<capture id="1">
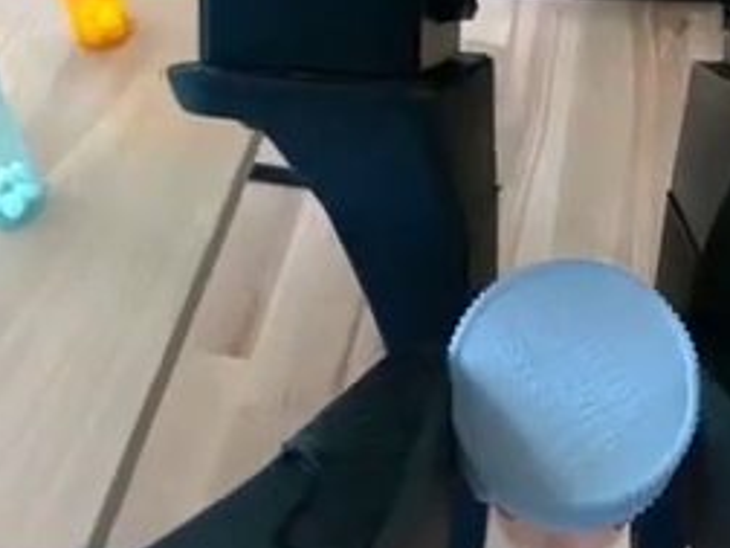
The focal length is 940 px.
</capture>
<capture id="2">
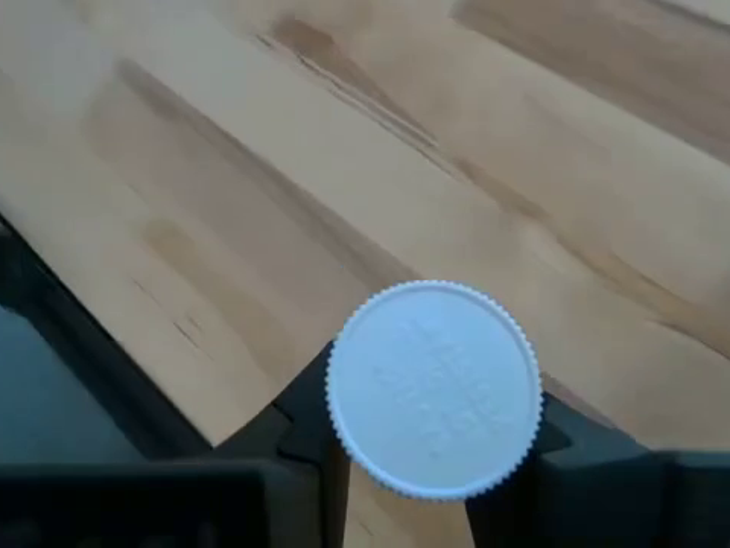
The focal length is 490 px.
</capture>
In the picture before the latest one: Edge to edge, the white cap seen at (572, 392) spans 25 mm.
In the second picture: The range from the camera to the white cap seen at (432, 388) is 60 mm.
